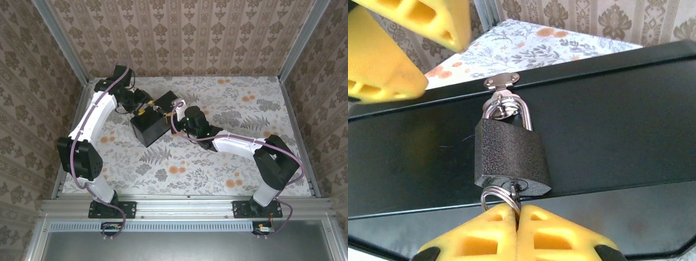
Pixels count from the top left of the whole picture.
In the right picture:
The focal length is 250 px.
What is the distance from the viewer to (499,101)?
13.7cm

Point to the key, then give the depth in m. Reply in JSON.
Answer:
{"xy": [515, 191], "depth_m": 0.099}

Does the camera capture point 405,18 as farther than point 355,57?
No

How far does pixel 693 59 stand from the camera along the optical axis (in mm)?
140

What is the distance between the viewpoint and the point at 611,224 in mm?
144

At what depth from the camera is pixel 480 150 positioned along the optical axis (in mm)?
101

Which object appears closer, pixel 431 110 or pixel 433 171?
pixel 433 171

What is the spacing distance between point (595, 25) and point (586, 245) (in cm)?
53.1

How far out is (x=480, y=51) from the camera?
0.565 metres

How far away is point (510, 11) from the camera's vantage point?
651mm

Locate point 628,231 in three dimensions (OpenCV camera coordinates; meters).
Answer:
(0.065, 0.062, 0.156)

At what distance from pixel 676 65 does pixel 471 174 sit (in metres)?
0.127

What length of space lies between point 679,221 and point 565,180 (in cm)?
8.1

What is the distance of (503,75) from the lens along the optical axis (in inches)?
6.25

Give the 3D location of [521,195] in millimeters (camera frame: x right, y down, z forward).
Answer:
(0, 30, 114)

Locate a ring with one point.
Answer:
[496,198]

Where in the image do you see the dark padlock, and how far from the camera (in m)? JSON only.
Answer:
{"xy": [510, 155], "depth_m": 0.103}

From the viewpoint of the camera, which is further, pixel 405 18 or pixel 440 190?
pixel 440 190

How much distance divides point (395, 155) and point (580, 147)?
0.104m

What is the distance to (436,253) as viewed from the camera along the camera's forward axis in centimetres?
6.1
